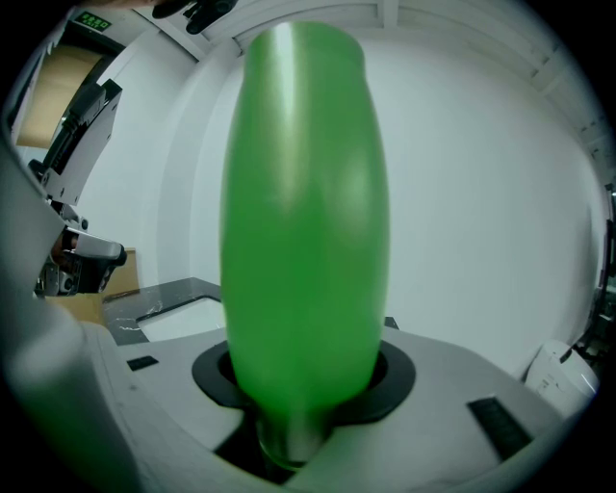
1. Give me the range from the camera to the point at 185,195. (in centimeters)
About 64.2 centimeters
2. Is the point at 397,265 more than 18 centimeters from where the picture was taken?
Yep
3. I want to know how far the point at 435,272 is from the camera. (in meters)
About 0.381 meters
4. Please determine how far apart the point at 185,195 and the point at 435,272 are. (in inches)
About 46.4 inches
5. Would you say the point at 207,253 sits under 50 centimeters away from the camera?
Nope
